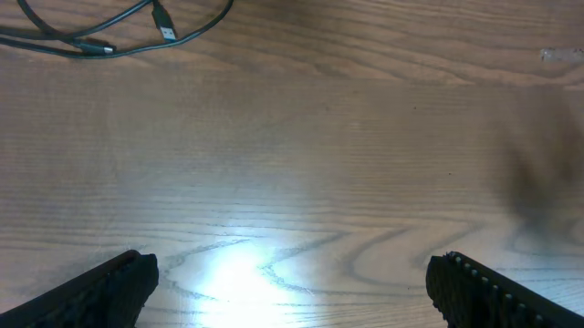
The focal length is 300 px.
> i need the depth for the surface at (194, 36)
Its depth is about 29.6cm.
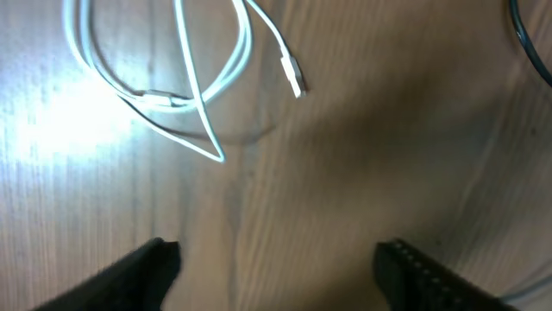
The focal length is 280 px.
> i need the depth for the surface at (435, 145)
Its depth is about 23.0cm.
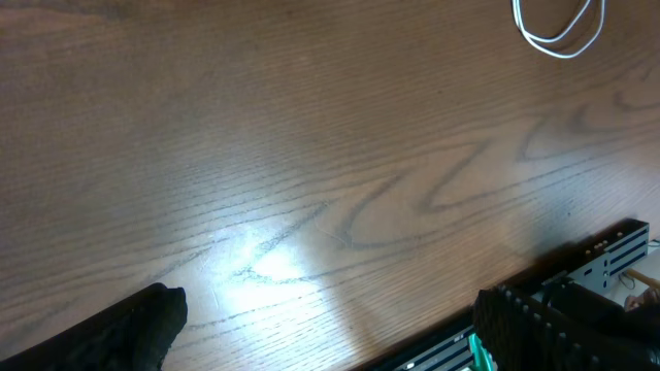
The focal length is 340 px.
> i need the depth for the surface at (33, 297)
Its depth is about 24.5cm.
